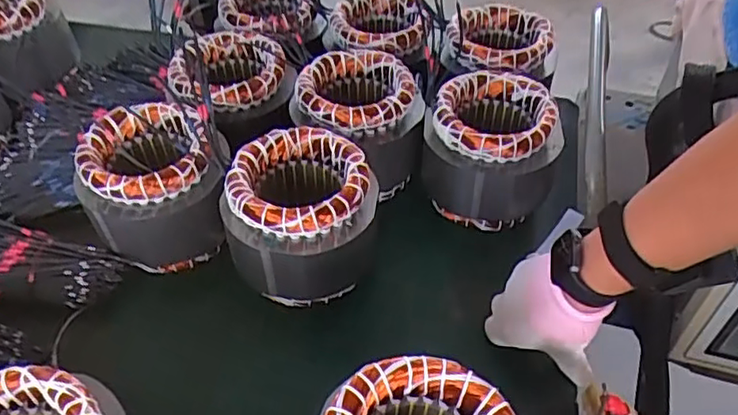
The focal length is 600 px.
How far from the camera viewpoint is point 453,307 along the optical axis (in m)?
0.633

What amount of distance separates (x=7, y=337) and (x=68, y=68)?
43.9cm

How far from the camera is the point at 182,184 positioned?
1.894 feet

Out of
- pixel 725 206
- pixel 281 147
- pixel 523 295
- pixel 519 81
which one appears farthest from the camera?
pixel 519 81

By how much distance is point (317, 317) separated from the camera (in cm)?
61.0

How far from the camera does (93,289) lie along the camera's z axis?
0.606 metres

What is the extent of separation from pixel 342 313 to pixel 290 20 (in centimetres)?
33.9

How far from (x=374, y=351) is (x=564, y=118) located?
0.452 metres

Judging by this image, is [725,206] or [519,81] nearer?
[725,206]

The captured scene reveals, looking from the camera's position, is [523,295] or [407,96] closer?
[523,295]

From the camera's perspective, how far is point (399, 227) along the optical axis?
677 mm

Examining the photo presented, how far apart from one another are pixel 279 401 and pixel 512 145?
0.331m

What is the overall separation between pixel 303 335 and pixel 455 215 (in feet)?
0.719

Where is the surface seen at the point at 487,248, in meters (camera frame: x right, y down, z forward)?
(0.136, 0.047, 0.694)

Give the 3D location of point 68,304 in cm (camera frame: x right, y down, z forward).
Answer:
(-29.9, 9.6, 60.0)

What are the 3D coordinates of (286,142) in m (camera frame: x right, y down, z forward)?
(-0.082, -0.065, 0.602)

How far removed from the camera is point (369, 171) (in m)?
0.576

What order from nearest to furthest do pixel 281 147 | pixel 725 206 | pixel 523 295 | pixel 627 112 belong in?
1. pixel 725 206
2. pixel 523 295
3. pixel 281 147
4. pixel 627 112

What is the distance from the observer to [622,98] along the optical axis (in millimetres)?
1087

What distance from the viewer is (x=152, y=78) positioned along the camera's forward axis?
0.843 metres

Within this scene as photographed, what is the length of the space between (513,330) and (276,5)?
20.79 inches

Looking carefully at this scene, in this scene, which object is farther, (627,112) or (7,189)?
(627,112)

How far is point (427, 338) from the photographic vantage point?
61.3 cm
